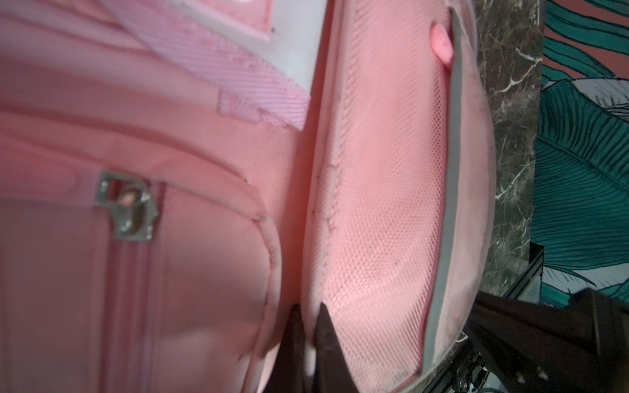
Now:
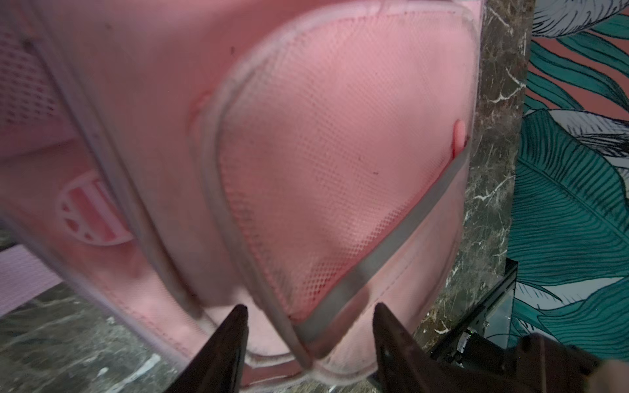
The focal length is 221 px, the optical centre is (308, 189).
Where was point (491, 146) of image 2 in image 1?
[504, 140]
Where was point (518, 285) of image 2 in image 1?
[545, 270]
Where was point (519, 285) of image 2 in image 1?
[547, 269]
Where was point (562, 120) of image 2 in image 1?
[589, 91]
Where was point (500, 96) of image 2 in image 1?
[511, 82]
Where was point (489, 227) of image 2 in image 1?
[508, 223]
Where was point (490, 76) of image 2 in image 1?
[497, 64]
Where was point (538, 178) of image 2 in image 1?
[563, 157]
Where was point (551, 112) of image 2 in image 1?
[575, 82]
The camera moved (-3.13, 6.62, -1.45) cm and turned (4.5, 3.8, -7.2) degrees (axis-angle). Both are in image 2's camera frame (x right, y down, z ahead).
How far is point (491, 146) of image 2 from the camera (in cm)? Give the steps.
Match in image 1: (504, 140)
Lens distortion: small
Without the rotation = (504, 140) rotated by (-4.5, -3.8, 7.2) degrees = (481, 182)
Parallax in y = 182 − 146 = 36 px
Pixels from centre = 182 − 189 = -7 px
Depth = (focal length × move down − pixels from centre × move ahead) / parallax = (221 × 6.62 − (-7) × (-1.45)) / 36 = (1463.02 − 10.15) / 36 = 1452.87 / 36 = 40.4 cm
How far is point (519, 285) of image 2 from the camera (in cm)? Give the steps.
Match in image 1: (547, 269)
Lens distortion: small, but non-square pixels can throw off triangulation
Depth by eye ≈ 59.1 cm
